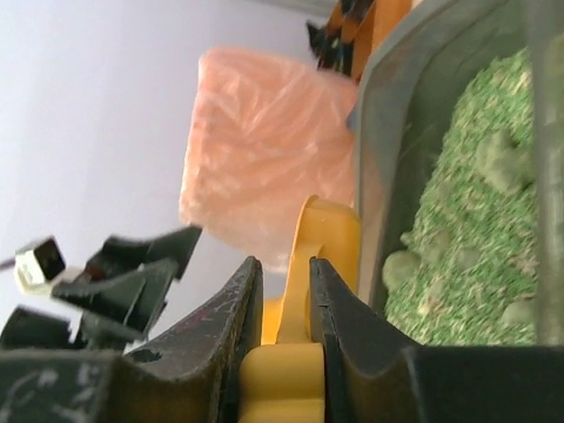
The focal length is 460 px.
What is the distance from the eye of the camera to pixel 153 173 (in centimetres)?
91.8

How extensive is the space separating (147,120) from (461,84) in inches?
27.42

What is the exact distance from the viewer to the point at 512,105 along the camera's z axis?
29.9cm

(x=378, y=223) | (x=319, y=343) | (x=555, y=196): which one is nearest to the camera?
(x=319, y=343)

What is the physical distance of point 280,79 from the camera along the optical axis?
0.522 metres

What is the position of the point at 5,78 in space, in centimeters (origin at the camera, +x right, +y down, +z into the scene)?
(-52.1, -25.2, 87.8)

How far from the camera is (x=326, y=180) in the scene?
0.540m

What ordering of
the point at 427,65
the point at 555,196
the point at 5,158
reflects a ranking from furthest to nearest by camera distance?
the point at 5,158 → the point at 427,65 → the point at 555,196

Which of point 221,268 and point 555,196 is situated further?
point 221,268

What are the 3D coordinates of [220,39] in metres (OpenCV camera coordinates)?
(-0.126, -0.352, 0.939)

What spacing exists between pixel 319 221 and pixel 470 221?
160mm

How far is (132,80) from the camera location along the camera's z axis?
2.996 ft

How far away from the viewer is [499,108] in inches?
12.27

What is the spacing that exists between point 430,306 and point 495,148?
117 mm

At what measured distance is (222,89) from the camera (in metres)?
0.517

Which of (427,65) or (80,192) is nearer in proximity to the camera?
(427,65)

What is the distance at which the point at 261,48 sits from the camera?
3.123 feet

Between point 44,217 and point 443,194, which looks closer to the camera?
point 443,194

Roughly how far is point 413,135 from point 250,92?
0.210 m

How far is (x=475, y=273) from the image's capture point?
0.966 ft

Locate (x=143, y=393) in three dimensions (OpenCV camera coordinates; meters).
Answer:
(-0.010, 0.013, 0.033)

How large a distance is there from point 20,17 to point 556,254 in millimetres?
1016

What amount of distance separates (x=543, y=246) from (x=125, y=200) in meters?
0.854
